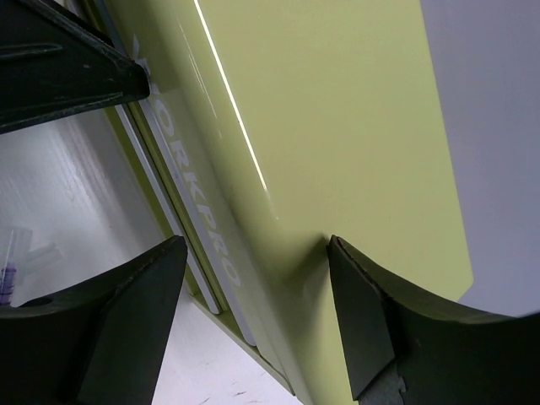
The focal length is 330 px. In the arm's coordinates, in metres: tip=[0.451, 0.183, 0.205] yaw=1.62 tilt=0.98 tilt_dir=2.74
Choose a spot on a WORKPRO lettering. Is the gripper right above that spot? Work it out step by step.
WORKPRO lettering: at (198, 202)
Going straight down, the gripper lands at: (256, 244)
Offset right in the image ≈ -0.015 m
Offset up in the image ≈ 0.018 m
Image right, in the arm's axes = (cos(yaw), sin(yaw)) = (cos(1.62), sin(1.62)) = (-0.049, 0.999)
Image up, in the arm's axes = (-sin(yaw), cos(yaw)) = (-0.999, -0.049)
Move = offset right * image right + offset up * image up = -0.015 * (-0.049, 0.999) + 0.018 * (-0.999, -0.049) = (-0.017, -0.016) m
Goal = tip + move = (0.451, 0.183) + (-0.017, -0.016) = (0.434, 0.167) m
Distance to move = sqrt((-0.017)^2 + (-0.016)^2) = 0.023 m
Lined up (within 0.02 m)? 0.023 >= 0.02, so no
